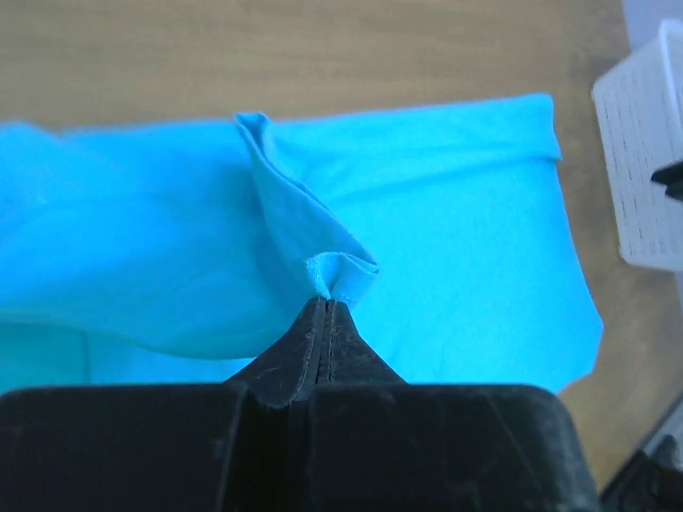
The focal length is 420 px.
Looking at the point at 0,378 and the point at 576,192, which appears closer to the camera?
the point at 0,378

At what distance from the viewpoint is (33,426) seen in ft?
0.104

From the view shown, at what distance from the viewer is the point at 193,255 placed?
0.819ft

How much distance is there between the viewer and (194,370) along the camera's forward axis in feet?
0.818

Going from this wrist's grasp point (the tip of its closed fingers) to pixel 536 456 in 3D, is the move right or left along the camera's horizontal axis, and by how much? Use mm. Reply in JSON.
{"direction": "right", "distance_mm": 20}

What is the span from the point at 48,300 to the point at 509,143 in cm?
44.4

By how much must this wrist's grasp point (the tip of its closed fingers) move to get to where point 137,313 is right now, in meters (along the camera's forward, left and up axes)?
(0.080, 0.109, -0.012)

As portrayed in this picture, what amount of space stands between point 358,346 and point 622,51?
85.2 cm

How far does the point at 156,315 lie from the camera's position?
0.771ft

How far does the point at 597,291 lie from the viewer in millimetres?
563

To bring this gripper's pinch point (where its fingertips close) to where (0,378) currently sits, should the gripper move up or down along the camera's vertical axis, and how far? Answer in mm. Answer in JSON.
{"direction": "down", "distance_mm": 40}

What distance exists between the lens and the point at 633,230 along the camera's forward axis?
593mm

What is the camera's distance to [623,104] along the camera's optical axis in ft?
1.876

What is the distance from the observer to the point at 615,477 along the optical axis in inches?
21.40

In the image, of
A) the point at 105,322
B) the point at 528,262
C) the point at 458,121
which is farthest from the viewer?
the point at 528,262

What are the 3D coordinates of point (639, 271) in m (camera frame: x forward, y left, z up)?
(0.654, -0.468, -0.015)

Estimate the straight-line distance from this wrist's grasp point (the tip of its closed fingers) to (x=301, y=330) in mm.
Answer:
40

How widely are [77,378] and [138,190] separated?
106 millimetres

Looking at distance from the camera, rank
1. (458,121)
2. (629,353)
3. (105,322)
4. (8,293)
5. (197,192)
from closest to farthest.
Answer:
(8,293) → (105,322) → (197,192) → (458,121) → (629,353)

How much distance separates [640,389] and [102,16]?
77.0 cm

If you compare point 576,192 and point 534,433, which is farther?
point 576,192

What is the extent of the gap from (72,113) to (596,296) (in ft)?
1.987

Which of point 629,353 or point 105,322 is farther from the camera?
point 629,353

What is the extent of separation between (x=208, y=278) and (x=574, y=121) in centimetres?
55.3

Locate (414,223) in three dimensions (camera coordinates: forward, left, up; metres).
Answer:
(0.365, -0.061, 0.034)

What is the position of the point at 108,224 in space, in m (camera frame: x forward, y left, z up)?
(0.225, 0.128, 0.020)

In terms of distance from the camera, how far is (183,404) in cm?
3.3
